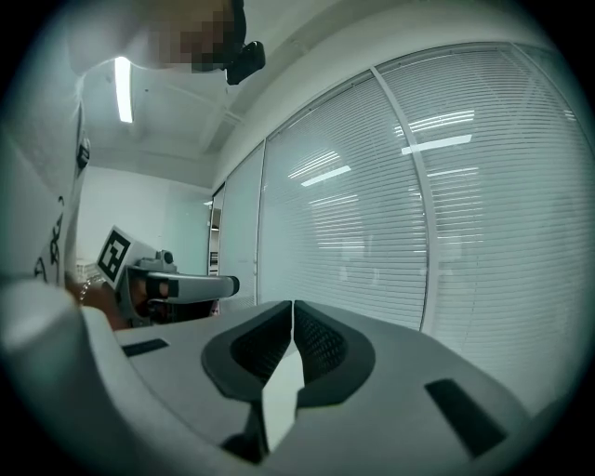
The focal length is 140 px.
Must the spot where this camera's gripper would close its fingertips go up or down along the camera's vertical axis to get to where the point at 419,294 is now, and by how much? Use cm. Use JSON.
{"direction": "down", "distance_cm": 16.6}

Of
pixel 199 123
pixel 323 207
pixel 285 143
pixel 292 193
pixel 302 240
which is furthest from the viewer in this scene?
pixel 199 123

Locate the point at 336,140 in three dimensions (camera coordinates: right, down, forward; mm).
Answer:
(220, -547, 708)

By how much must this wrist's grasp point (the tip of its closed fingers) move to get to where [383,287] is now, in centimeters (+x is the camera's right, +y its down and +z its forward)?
(35.5, 16.0, 39.5)

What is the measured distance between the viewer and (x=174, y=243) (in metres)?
2.012

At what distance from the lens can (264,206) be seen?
1.104m

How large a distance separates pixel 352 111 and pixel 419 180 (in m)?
0.587

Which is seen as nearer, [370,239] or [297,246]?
[370,239]

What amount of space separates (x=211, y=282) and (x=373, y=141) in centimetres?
80.6

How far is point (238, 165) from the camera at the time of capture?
1.629 metres

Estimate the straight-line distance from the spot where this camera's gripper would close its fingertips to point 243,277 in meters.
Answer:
1.285

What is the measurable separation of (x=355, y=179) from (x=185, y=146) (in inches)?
134.17

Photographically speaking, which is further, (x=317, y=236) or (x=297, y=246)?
(x=297, y=246)

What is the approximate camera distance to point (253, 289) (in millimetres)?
1101

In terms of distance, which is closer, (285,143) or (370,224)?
(370,224)

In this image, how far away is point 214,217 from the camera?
2486 millimetres

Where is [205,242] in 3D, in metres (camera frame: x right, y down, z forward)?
(-1.761, 0.130, 2.413)

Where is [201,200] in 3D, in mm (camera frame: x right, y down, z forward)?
(-1888, -686, 2392)

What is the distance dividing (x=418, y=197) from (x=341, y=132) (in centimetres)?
55.7

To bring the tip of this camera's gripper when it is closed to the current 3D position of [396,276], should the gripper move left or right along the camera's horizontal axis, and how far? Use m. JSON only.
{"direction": "right", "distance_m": 0.393}

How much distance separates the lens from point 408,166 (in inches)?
17.96

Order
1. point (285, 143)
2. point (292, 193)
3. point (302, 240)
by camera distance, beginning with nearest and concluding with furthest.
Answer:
point (302, 240)
point (292, 193)
point (285, 143)

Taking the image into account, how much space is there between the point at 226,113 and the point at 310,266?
256.8 centimetres

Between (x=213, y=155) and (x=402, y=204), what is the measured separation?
11.449 feet

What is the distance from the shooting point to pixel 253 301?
1.086 m

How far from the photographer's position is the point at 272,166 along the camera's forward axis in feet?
3.583

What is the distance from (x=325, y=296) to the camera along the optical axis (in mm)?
676
